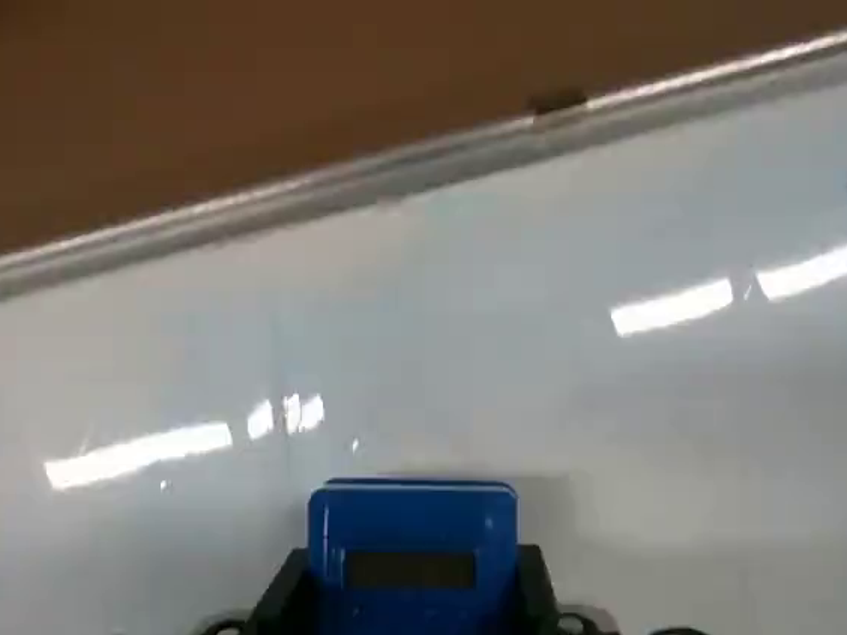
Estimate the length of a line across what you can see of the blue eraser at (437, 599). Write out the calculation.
Physical size ≈ 4.1 cm
Edge pixels: (321, 598), (507, 600)
Size in the image = √((507 − 321)² + (600 − 598)²) = 186 px
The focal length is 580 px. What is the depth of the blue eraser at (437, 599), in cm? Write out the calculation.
Depth = focal length × physical size / size in the image = 580 × 4.1 / 186 = 12.8 cm
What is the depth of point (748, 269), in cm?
17.6
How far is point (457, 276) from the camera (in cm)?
18.8
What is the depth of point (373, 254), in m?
0.192
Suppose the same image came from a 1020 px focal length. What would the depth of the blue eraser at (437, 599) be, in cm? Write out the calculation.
Depth = focal length × physical size / size in the image = 1020 × 4.1 / 186 = 22.5 cm
